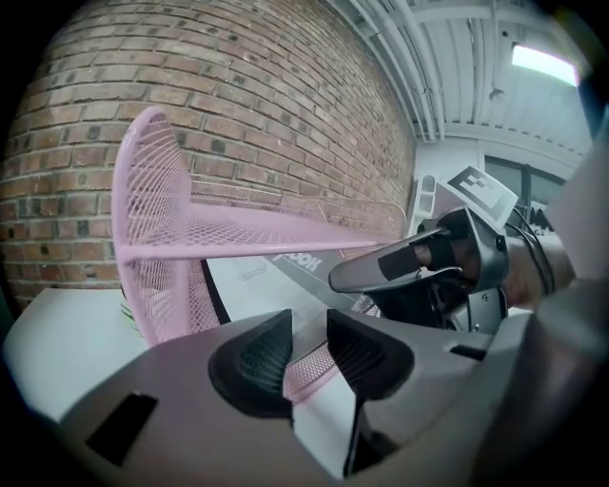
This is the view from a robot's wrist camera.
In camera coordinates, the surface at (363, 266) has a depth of 11 cm.
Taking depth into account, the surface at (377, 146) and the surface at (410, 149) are 133 cm apart.
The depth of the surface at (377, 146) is 88 cm.
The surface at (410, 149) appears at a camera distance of 158 cm.
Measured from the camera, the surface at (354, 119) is 64 cm away.
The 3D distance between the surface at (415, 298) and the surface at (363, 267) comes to 5 cm.
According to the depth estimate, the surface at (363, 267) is 11 cm from the camera.
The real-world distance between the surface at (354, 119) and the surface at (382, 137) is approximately 43 cm.
